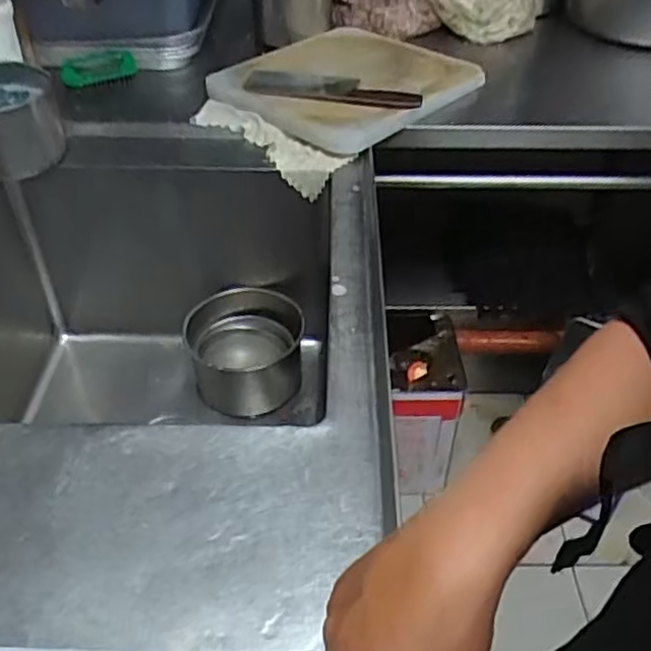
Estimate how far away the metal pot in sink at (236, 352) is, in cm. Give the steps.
Opposite edges: (243, 286), (243, 418)
Real span ≈ 22.5 cm
Apparent span = 418 − 286 = 132 px
Focal length ≈ 690 px
Depth = focal length × real span ÷ apparent span = 690 × 22.5 ÷ 132 = 117.6 cm
